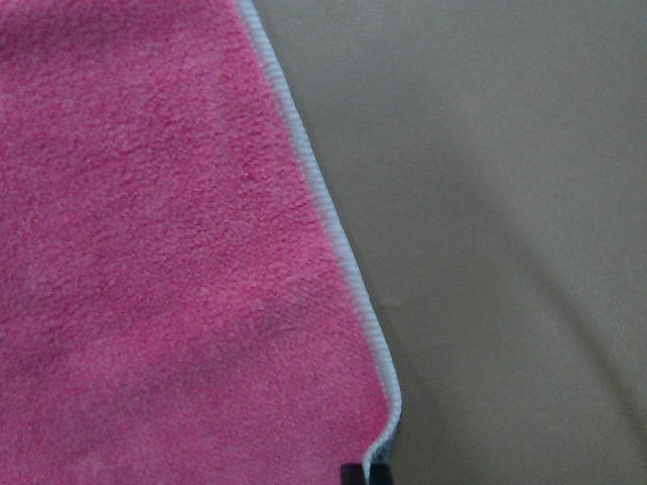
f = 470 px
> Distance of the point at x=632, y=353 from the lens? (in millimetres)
161 mm
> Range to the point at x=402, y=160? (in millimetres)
165 mm
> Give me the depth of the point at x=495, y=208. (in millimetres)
164 mm
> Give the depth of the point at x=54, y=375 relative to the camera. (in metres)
0.170 m
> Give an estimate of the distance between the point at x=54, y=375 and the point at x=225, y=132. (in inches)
4.2 in
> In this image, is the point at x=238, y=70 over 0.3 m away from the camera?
no
